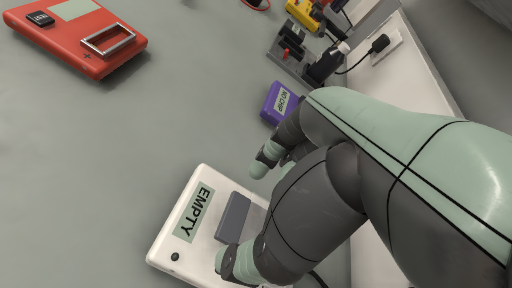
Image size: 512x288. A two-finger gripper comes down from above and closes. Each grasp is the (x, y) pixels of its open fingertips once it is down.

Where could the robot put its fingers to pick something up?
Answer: [[90, 27], [130, 54]]

